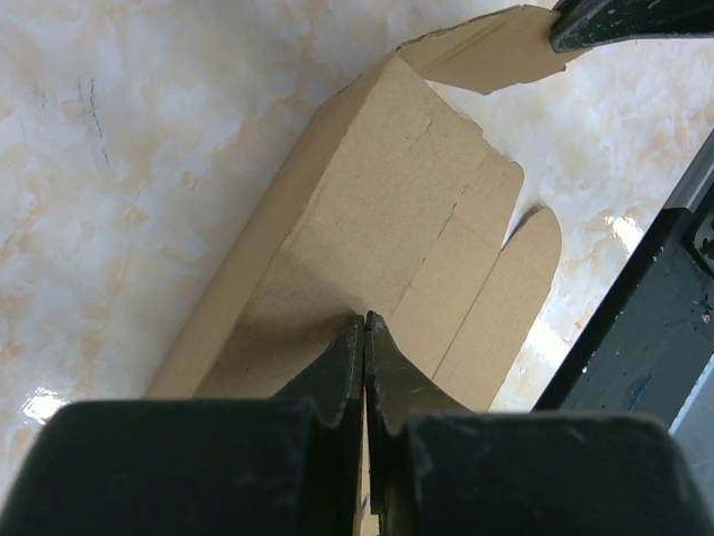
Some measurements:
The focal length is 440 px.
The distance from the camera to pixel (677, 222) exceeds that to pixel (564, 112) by 2.1 inches.
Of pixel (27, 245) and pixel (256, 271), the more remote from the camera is pixel (27, 245).
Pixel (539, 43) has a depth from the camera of 6.9 inches.
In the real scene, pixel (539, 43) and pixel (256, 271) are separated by 5.7 inches, point to point.
